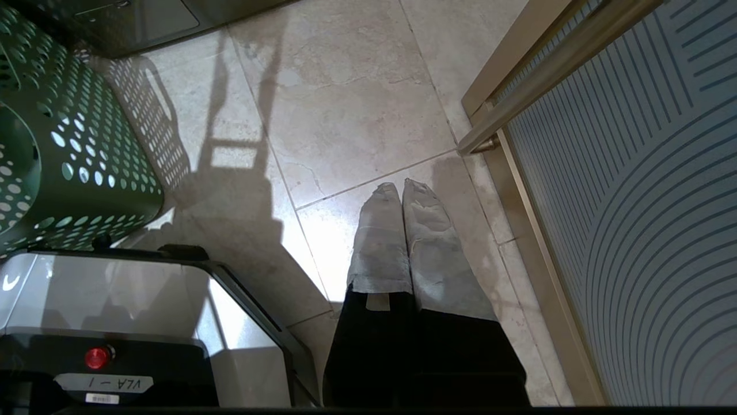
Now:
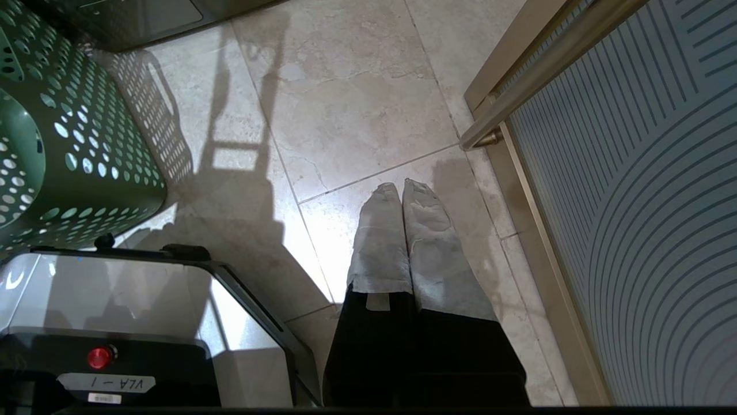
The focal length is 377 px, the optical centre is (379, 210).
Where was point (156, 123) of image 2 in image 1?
[153, 129]
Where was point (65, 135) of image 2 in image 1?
[62, 144]
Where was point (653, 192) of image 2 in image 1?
[650, 203]
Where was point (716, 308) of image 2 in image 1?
[712, 319]
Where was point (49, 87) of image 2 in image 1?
[45, 95]
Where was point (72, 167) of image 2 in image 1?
[69, 176]
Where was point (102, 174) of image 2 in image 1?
[99, 182]
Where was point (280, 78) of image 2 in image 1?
[277, 83]
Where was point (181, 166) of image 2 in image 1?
[178, 172]
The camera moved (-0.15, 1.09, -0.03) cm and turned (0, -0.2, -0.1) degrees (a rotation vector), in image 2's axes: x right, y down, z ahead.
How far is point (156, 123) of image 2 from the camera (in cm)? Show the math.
Same point in image 1: (153, 129)
Lens distortion: small
Corrected for the turn = (153, 129) rotated by (0, 0.2, 0.1) degrees = (155, 129)
Parallax in y = 129 − 123 = 6 px, too small to triangulate
Depth ≈ 68.7 cm
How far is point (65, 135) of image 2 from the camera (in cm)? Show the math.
Same point in image 1: (62, 144)
Lens distortion: too large to triangulate
Depth ≈ 43.2 cm
